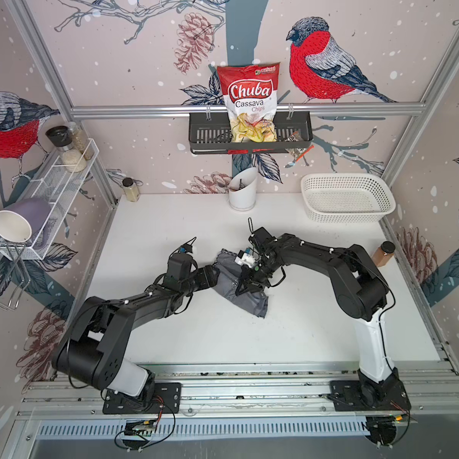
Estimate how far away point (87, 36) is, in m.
0.788
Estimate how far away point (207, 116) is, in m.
0.934
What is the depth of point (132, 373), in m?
0.586
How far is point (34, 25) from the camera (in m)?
0.759
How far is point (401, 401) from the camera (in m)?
0.734
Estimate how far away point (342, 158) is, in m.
1.166
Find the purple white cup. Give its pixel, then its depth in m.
(17, 223), 0.619 m
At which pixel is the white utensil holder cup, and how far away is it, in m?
(242, 189), 1.086 m
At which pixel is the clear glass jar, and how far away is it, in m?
(80, 142), 0.867 m
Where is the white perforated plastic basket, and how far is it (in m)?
(333, 197), 1.231 m
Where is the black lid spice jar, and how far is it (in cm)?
(61, 137), 79.1 cm
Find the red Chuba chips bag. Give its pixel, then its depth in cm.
(249, 91), 81.9 cm
